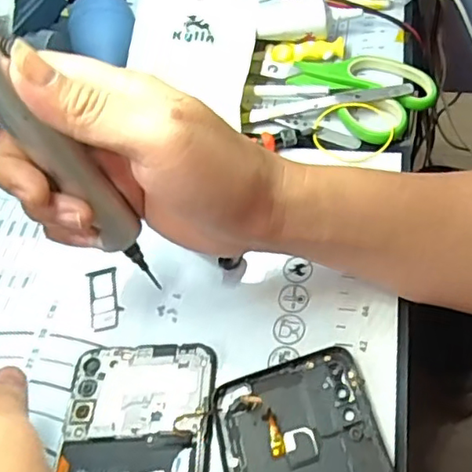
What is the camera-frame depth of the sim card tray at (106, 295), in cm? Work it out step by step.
Edge pixels: (101, 269), (107, 331)
Actual span across the view ≈ 3.5 cm
Span in pixels = √((107 − 101)² + (331 − 269)²) = 62 px
Focal length ≈ 580 px
Distance from the camera = focal length × actual span / span in pixels = 580 × 3.5 / 62 = 32.7 cm
